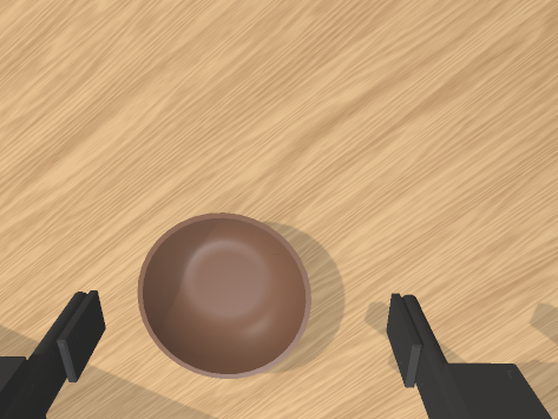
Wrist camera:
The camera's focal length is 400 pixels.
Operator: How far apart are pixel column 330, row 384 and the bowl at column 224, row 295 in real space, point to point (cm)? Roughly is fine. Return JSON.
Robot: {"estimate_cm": 9}
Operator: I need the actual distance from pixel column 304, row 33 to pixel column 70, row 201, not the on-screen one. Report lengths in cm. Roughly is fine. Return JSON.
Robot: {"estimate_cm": 17}
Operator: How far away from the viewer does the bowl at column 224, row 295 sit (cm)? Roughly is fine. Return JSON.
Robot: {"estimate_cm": 25}
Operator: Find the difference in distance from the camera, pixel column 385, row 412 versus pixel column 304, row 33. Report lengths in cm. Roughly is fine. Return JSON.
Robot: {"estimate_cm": 5}
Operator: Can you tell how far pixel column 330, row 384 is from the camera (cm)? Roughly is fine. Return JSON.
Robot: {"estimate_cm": 26}
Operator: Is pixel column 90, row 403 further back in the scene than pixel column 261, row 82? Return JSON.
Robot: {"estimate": true}
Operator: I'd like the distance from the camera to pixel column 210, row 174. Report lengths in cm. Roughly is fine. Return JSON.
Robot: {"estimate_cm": 23}
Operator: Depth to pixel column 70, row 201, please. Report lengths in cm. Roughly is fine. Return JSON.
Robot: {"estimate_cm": 24}
